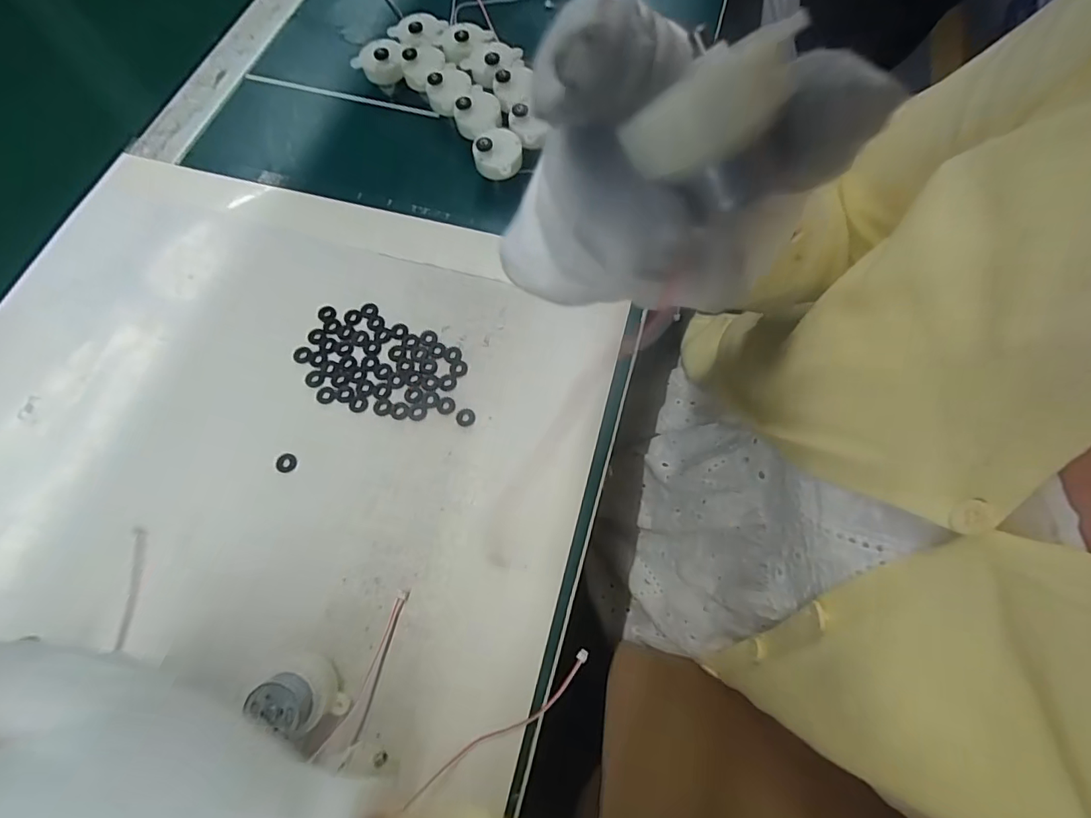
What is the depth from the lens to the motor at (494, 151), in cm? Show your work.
Opposite edges: (497, 127), (497, 181)
Actual size across the view ≈ 3.5 cm
Size in the image = 181 - 127 = 54 px
Focal length ≈ 500 px
Distance = focal length * actual size / size in the image = 500 * 3.5 / 54 = 32.4 cm
